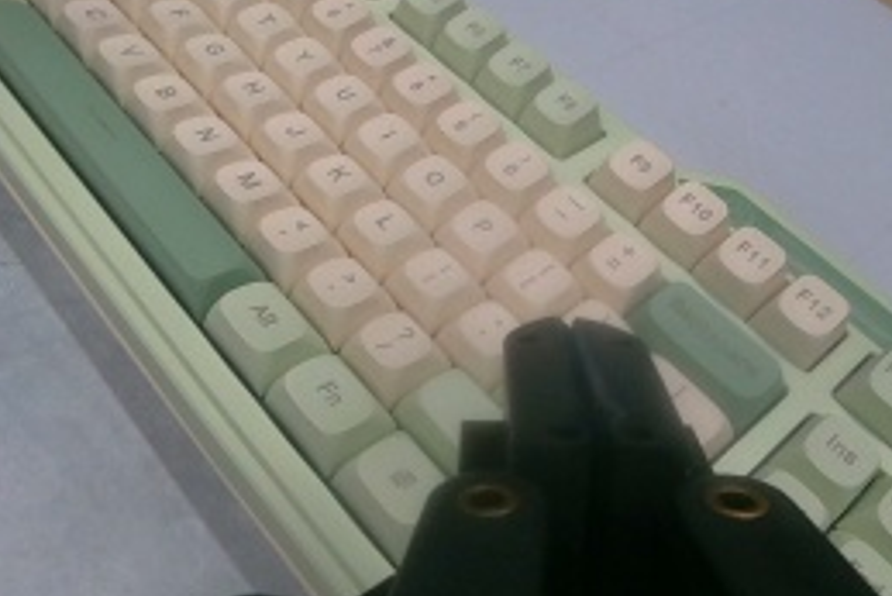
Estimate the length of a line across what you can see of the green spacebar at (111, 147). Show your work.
Real size ≈ 1.7 cm
Opposite edges: (79, 175), (134, 129)
Apparent size = sqrt((134 - 79)^2 + (175 - 129)^2) = 72 px
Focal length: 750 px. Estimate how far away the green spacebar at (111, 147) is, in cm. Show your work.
Depth = focal length * real size / apparent size = 750 * 1.7 / 72 = 17.7 cm
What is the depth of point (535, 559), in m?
0.065
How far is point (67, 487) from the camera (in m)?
0.157
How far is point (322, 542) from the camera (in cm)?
14.1
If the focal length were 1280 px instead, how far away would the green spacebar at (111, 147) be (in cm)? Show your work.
Depth = focal length * real size / apparent size = 1280 * 1.7 / 72 = 30.2 cm
